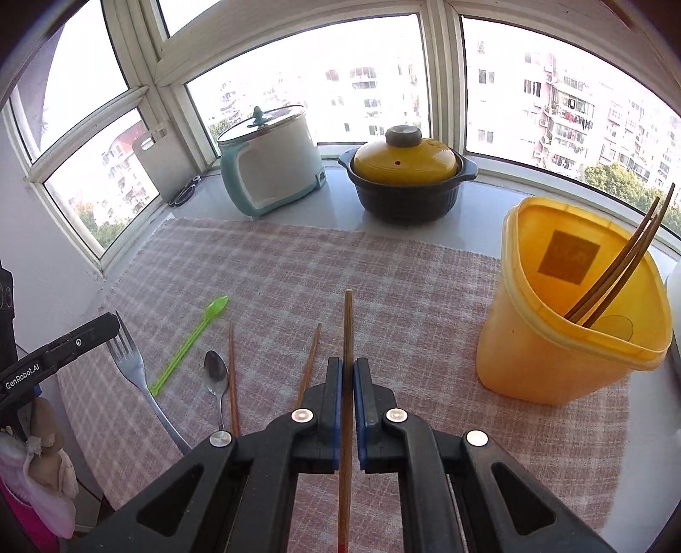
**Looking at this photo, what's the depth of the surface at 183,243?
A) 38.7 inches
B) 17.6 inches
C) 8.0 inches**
B) 17.6 inches

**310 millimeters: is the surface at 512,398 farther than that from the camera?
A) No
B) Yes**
A) No

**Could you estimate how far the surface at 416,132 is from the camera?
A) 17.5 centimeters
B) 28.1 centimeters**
B) 28.1 centimeters

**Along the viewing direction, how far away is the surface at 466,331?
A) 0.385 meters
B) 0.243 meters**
B) 0.243 meters

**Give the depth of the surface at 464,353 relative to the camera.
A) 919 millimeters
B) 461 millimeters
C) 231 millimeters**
C) 231 millimeters

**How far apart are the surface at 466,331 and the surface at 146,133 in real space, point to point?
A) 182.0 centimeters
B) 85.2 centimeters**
B) 85.2 centimeters

